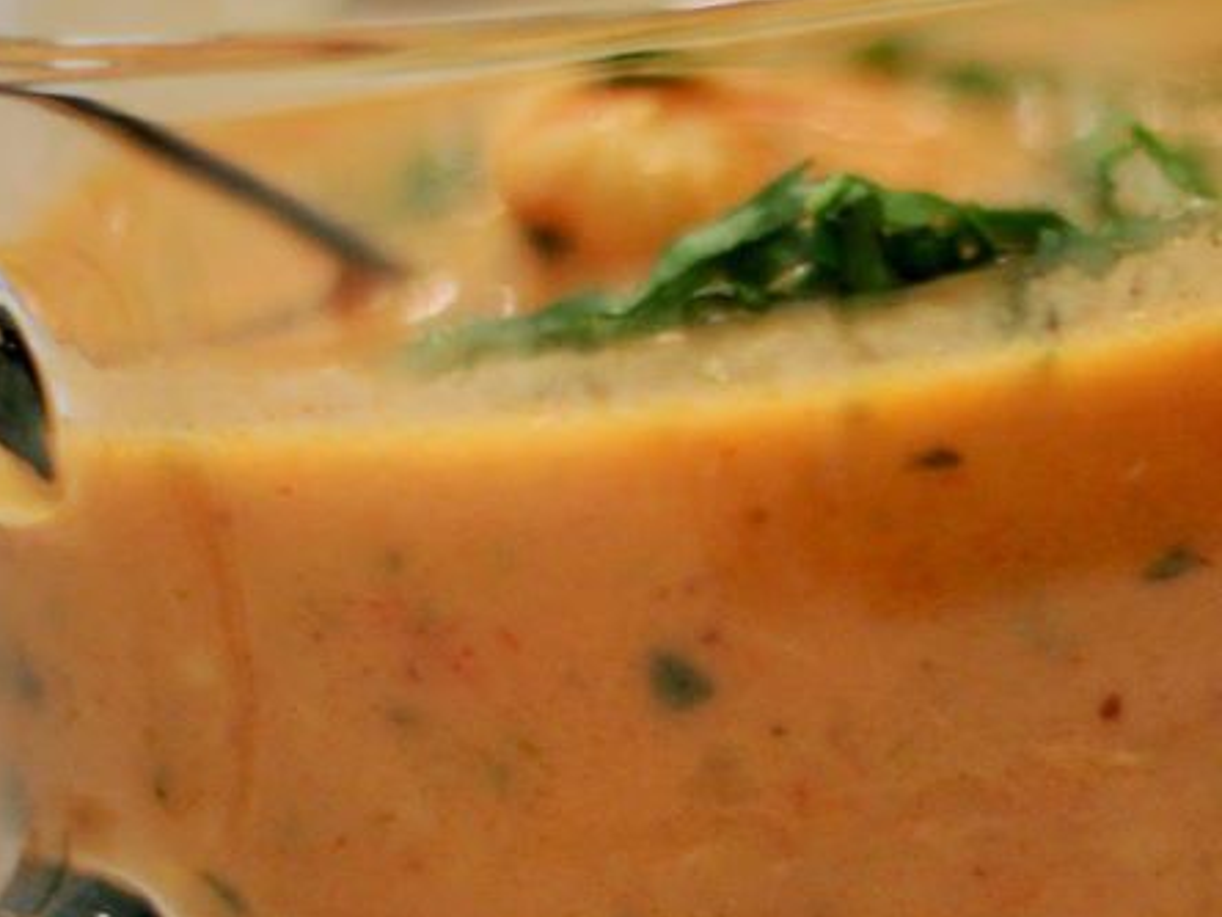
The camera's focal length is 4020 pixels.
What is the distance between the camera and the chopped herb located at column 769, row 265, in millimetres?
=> approximately 245 millimetres
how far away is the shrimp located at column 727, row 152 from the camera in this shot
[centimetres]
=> approximately 25.6 centimetres
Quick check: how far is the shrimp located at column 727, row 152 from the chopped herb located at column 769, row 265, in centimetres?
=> approximately 1.4 centimetres
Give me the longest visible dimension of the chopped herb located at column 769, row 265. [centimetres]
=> approximately 4.0 centimetres
